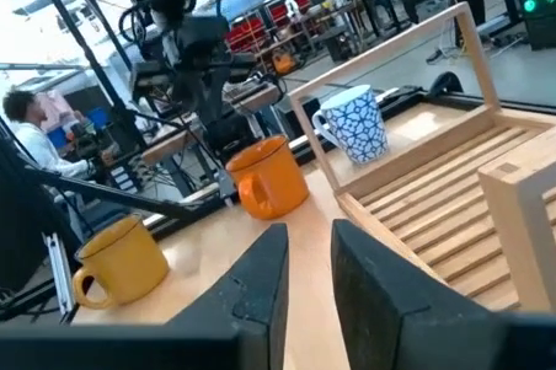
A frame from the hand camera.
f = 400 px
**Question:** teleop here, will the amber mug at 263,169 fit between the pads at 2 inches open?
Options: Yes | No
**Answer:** No

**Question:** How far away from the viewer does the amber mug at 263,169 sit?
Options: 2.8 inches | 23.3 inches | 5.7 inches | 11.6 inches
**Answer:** 23.3 inches

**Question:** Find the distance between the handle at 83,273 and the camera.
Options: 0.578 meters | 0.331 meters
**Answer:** 0.578 meters

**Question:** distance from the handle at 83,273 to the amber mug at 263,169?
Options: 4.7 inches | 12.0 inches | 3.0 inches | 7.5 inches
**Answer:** 12.0 inches

